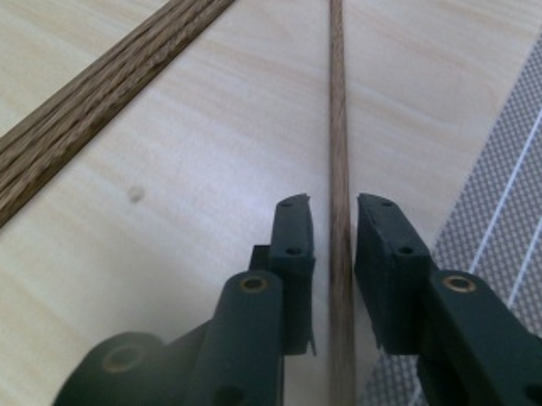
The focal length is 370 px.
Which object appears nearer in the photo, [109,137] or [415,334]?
[415,334]

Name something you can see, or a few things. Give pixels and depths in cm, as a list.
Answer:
- wooden strip (70, 127): 13.9 cm
- chopstick (336, 102): 13.6 cm

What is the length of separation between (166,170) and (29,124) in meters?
0.056

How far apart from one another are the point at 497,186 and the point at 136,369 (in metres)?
0.114

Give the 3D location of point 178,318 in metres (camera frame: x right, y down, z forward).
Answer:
(-0.027, 0.034, 0.110)

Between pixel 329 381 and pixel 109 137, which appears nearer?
pixel 329 381

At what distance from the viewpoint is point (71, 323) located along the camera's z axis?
113 mm

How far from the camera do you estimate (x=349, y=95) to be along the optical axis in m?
0.137

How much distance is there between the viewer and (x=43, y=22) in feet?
0.568

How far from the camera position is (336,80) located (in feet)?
0.461

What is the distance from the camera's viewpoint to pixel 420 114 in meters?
0.129

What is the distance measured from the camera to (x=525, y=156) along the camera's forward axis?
11.7 centimetres

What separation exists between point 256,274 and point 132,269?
6.2 cm

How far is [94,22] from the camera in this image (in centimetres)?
17.0

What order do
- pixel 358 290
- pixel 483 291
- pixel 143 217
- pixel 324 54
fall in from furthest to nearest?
1. pixel 324 54
2. pixel 143 217
3. pixel 358 290
4. pixel 483 291

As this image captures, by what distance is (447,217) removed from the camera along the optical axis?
11.2 centimetres

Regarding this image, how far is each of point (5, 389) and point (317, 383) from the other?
0.086 m

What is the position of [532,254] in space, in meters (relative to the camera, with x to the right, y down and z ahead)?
(0.078, 0.015, 0.103)
